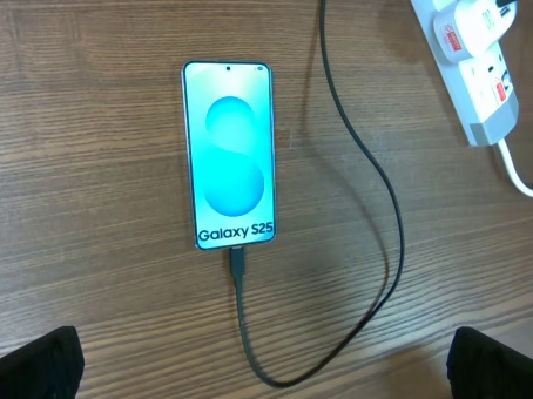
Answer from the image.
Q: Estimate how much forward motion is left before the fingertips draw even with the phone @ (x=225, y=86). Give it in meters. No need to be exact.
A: 0.23 m
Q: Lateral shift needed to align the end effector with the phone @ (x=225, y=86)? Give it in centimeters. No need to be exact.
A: Left by 3 cm
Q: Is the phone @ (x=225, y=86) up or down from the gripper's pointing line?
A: Up
